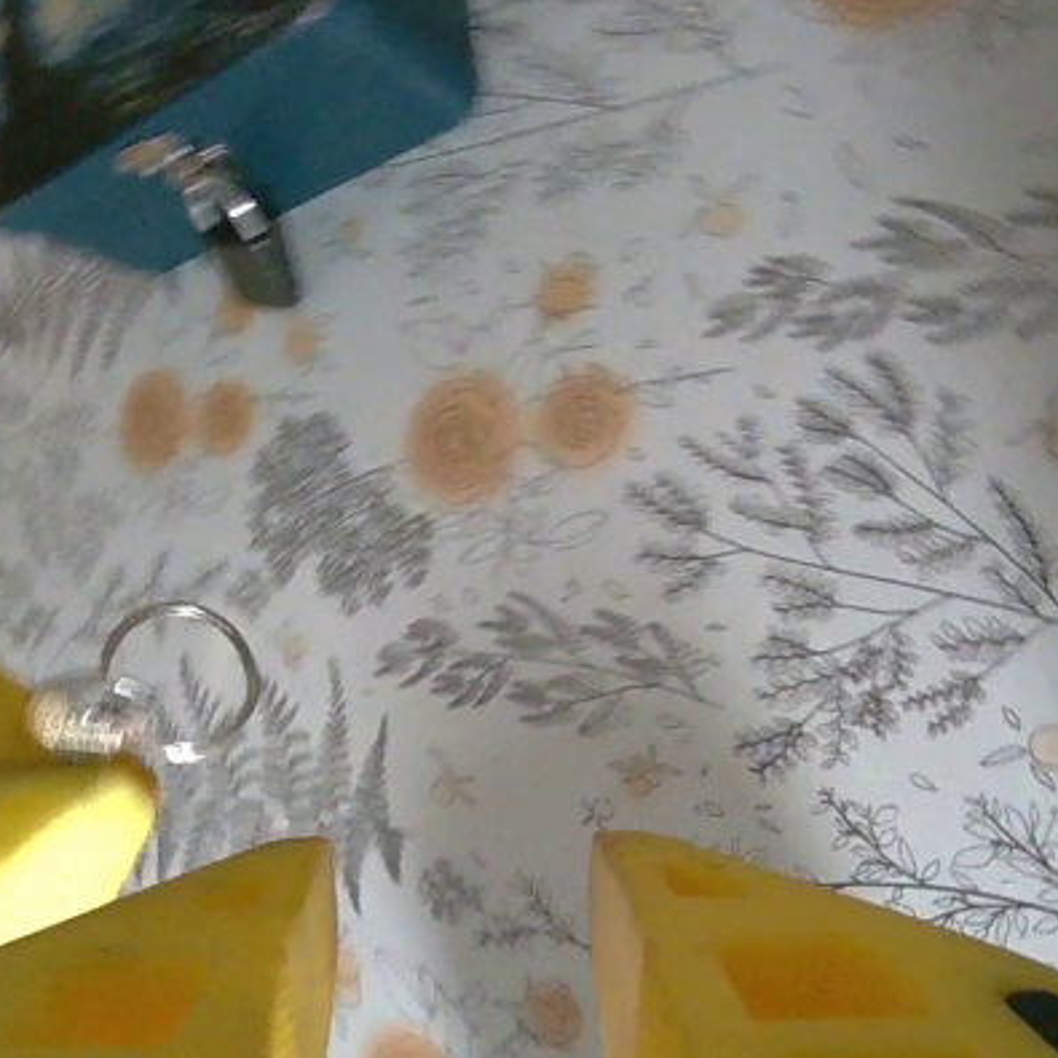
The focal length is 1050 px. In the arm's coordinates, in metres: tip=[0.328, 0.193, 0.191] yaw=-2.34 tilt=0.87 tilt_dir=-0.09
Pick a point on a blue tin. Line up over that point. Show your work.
Blue tin: at (202, 6)
Going straight down, the gripper lands at: (928, 762)
Offset right in the picture ≈ -0.151 m
Offset up in the picture ≈ 0.209 m
Picture right, in the arm's axes = (cos(yaw), sin(yaw)) = (cos(-2.34), sin(-2.34)) = (-0.696, -0.718)
Picture up, in the arm's axes = (-sin(yaw), cos(yaw)) = (0.718, -0.696)
Move = offset right * picture right + offset up * picture up = -0.151 * (-0.696, -0.718) + 0.209 * (0.718, -0.696) = (0.255, -0.037) m
Target = tip + move = (0.328, 0.193) + (0.255, -0.037) = (0.583, 0.156) m
Length of the move = sqrt(0.255^2 + (-0.037)^2) = 0.258 m
Lined up already (within 0.02 m)? 0.258 >= 0.02, so no
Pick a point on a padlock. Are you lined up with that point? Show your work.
Padlock: at (242, 242)
Going straight down, the gripper lands at: (928, 762)
Offset right in the picture ≈ -0.185 m
Offset up in the picture ≈ 0.164 m
Picture right, in the arm's axes = (cos(yaw), sin(yaw)) = (cos(-2.34), sin(-2.34)) = (-0.696, -0.718)
Picture up, in the arm's axes = (-sin(yaw), cos(yaw)) = (0.718, -0.696)
Move = offset right * picture right + offset up * picture up = -0.185 * (-0.696, -0.718) + 0.164 * (0.718, -0.696) = (0.247, 0.019) m
Target = tip + move = (0.328, 0.193) + (0.247, 0.019) = (0.575, 0.212) m
Length of the move = sqrt(0.247^2 + 0.019^2) = 0.248 m
Lined up (within 0.02 m)? 0.248 >= 0.02, so no
